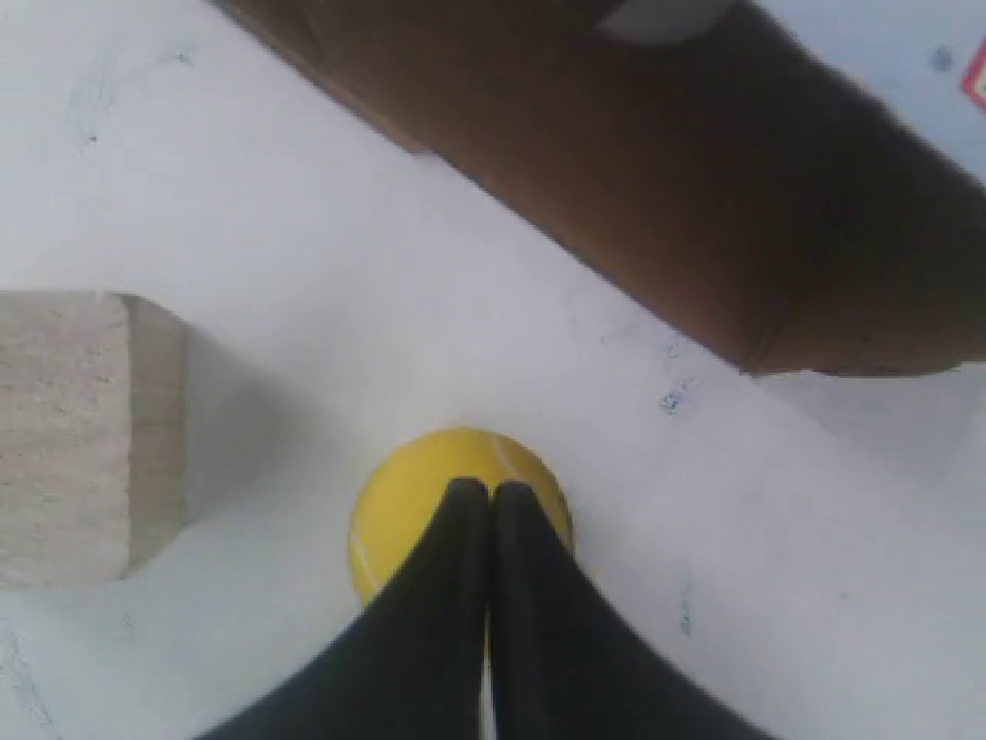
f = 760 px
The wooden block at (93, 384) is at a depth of 15.7 centimeters.
